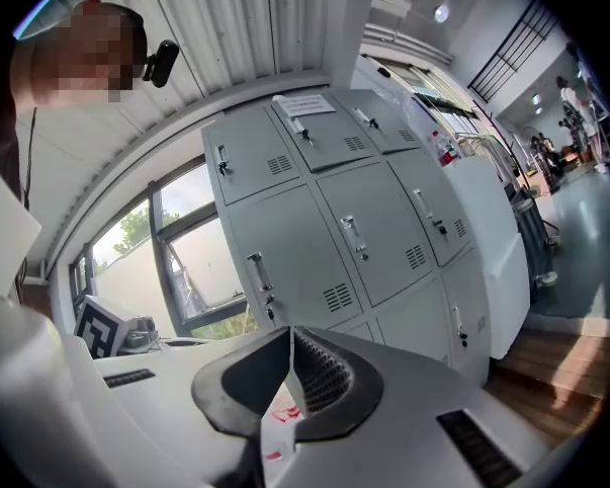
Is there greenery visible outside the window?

Yes, green leaves can be seen through the window.

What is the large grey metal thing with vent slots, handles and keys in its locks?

A set of lockers.

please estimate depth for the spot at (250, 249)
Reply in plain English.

The camera is separated from the spot at (250, 249) by 41.7 cm.

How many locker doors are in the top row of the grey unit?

There are three locker doors in the top row.

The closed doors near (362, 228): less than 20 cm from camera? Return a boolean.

false

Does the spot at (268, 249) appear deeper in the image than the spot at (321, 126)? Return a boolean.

false

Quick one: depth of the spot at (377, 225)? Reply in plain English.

The spot at (377, 225) has a depth from the camera of 45.3 cm.

